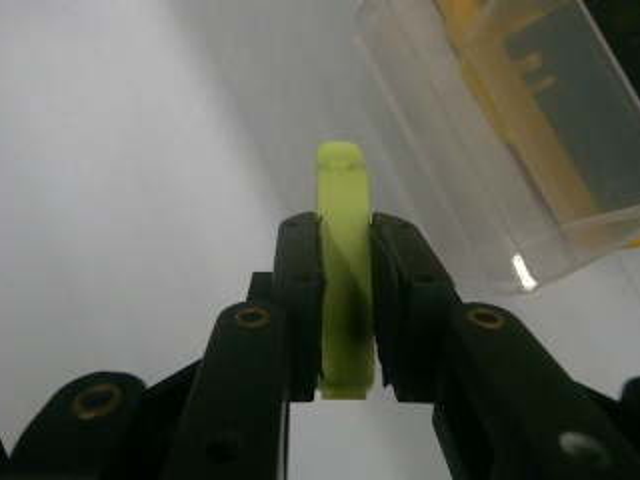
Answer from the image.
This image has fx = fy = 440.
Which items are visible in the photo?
Gripper, yellow-green object, clear container, pale surface
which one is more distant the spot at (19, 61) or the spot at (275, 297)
the spot at (19, 61)
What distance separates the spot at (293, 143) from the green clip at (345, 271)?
Around 16.9 cm, point to point.
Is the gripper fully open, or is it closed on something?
The gripper is closed on something held between its fingers.
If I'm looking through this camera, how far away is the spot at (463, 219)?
The camera is 15.1 cm from the spot at (463, 219).
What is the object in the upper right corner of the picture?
It is a clear plastic container.
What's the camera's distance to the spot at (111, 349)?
Depth: 22.7 cm.
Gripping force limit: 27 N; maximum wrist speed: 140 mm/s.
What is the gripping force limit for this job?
The gripping force limit is 27 N.
